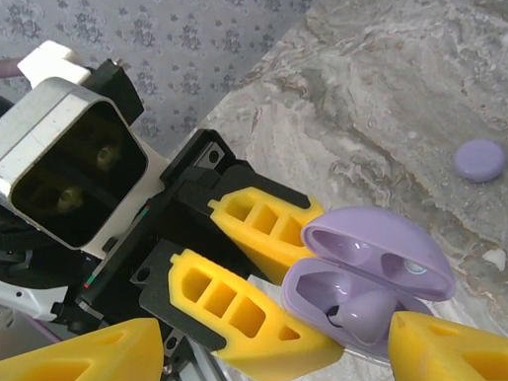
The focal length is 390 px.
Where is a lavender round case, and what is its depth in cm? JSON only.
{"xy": [378, 258], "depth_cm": 11.7}
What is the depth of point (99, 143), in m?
0.12
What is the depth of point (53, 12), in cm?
56.5
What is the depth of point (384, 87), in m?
0.54
